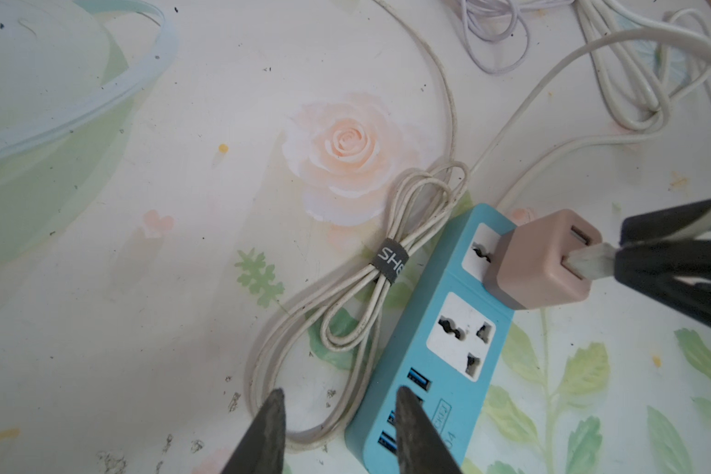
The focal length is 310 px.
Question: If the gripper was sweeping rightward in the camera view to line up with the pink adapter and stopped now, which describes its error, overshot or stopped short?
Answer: stopped short

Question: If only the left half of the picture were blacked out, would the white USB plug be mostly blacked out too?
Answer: no

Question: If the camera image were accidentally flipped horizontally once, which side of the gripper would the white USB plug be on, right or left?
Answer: left

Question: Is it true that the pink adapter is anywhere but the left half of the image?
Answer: yes

